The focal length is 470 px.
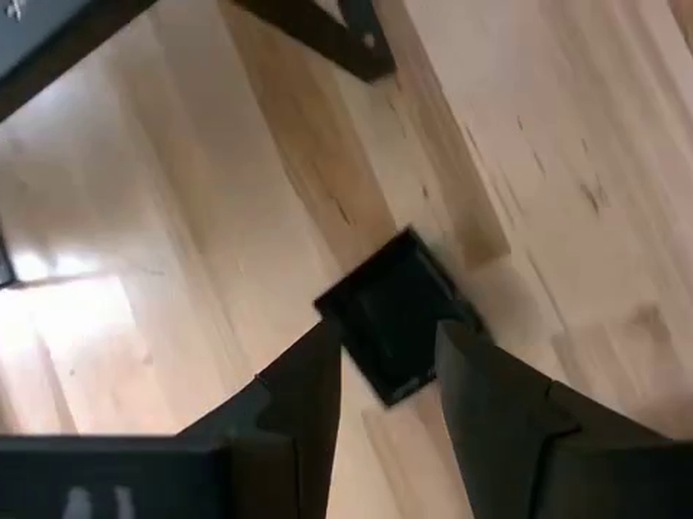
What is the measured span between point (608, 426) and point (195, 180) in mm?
256

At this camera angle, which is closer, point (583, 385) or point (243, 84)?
point (583, 385)

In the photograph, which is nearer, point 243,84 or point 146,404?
point 243,84

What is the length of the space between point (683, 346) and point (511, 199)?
3.62 inches

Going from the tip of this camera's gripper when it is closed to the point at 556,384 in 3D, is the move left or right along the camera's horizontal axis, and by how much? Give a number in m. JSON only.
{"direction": "right", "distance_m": 0.022}

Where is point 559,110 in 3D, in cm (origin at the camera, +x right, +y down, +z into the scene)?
(9.2, -6.4, 19.9)

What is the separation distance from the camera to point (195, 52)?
0.268m

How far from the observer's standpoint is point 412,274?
225mm

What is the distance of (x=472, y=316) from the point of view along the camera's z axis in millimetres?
214

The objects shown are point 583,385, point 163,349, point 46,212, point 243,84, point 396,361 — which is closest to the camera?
point 583,385

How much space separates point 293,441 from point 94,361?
0.312 meters

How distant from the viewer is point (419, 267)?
223 millimetres

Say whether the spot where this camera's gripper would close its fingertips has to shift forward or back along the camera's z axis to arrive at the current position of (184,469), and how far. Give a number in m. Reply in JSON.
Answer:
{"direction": "back", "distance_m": 0.075}

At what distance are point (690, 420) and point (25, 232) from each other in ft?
1.343

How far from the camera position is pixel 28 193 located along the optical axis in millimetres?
331

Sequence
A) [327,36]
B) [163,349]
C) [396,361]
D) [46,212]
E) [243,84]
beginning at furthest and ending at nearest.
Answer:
1. [46,212]
2. [163,349]
3. [243,84]
4. [396,361]
5. [327,36]

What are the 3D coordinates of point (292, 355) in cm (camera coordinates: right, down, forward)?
(-1.0, 1.7, 8.3)

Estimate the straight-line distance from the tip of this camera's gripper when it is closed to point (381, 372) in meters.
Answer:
0.126

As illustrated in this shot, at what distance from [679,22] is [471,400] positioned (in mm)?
188

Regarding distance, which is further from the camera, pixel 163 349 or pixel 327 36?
pixel 163 349

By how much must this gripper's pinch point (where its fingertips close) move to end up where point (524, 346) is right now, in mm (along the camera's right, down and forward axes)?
(69, 20, 102)

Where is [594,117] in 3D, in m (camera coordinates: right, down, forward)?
(0.104, -0.060, 0.194)

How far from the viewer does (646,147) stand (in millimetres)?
188

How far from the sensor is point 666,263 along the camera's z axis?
0.188 m

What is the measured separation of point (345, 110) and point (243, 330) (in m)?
0.134

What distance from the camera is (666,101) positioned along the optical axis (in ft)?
0.604

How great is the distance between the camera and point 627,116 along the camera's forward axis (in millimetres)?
190
